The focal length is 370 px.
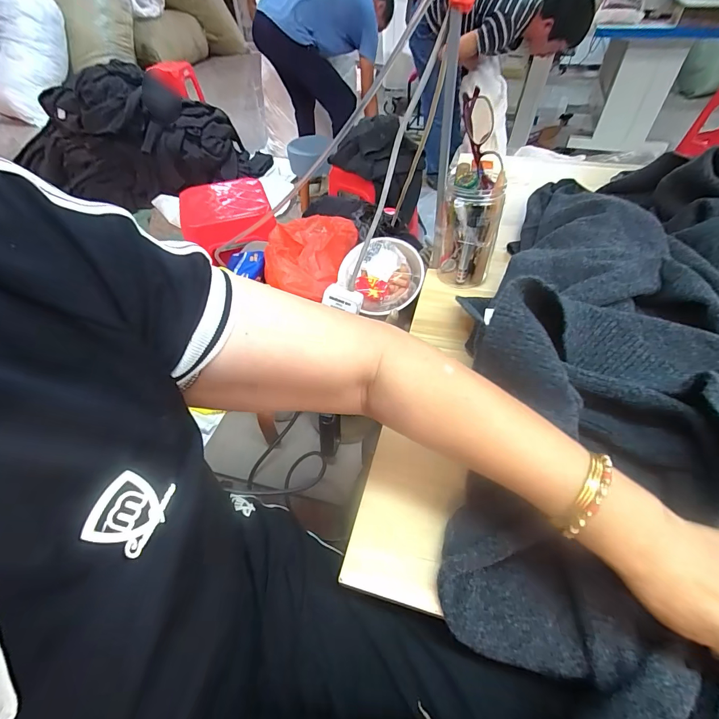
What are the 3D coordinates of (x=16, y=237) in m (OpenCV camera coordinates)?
(-0.133, -0.048, 0.143)

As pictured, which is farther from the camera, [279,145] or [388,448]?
[279,145]

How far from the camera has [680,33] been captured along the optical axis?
68.69 inches

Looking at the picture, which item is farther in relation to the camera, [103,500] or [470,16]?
[470,16]

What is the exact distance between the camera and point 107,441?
0.17 metres

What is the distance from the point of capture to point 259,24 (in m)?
1.82

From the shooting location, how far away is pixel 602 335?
1.326 ft

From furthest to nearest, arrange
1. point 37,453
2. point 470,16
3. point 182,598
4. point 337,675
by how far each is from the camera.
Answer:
point 470,16
point 337,675
point 182,598
point 37,453

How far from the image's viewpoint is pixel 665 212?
58.0 cm

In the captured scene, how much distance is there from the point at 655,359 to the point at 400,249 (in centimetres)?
40.6

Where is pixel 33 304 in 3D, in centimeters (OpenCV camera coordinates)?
(-12.8, -2.2, 14.5)

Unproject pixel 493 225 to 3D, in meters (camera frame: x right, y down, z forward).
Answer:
(0.190, -0.190, 0.524)

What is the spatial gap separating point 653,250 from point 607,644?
0.45 meters

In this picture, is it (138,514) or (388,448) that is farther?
(388,448)

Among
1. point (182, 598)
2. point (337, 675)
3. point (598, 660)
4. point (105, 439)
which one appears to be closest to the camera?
point (105, 439)

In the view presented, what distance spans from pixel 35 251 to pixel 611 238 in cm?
60.7

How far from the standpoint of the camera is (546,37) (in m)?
1.60

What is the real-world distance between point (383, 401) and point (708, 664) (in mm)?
302

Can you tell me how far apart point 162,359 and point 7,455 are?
0.223ft

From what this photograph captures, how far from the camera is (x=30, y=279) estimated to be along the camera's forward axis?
0.14 meters

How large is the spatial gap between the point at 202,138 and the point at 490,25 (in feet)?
5.67

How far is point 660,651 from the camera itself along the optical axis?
266 millimetres

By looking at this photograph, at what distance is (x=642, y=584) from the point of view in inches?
9.28
